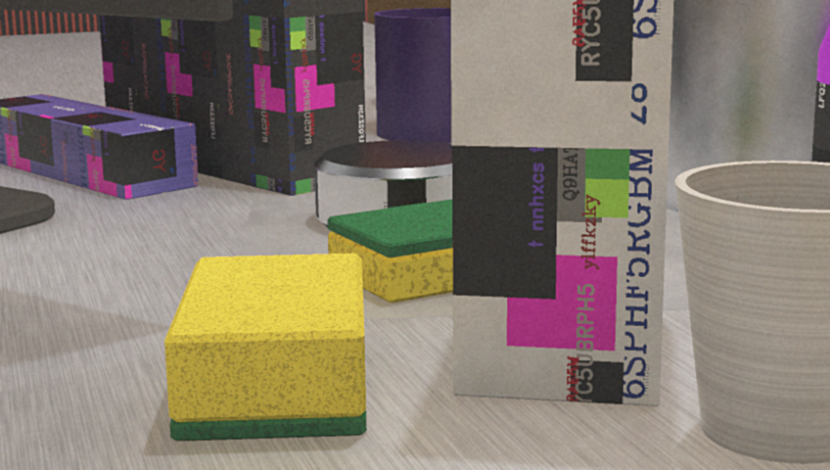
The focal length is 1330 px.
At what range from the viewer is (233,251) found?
630mm

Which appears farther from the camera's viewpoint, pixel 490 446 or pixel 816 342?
pixel 490 446

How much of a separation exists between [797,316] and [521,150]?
10.1cm

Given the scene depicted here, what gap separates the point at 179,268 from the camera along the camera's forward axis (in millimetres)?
602

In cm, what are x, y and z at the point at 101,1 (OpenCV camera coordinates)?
(-12.6, -9.4, 53.5)

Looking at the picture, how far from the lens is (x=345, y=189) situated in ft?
2.115

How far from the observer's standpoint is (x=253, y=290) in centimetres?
44.7

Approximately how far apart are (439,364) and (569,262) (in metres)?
0.074

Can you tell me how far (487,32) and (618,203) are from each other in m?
0.067

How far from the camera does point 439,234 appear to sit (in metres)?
0.552

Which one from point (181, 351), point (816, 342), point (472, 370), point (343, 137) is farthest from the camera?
point (343, 137)

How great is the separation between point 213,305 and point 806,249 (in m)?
0.186

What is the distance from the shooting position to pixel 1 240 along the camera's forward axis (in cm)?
65.6

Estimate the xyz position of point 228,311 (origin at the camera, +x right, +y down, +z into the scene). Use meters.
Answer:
(-0.060, 0.025, 0.425)

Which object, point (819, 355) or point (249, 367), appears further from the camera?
point (249, 367)

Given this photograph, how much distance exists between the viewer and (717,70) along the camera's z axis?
2.149ft

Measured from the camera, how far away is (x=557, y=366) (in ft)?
1.425
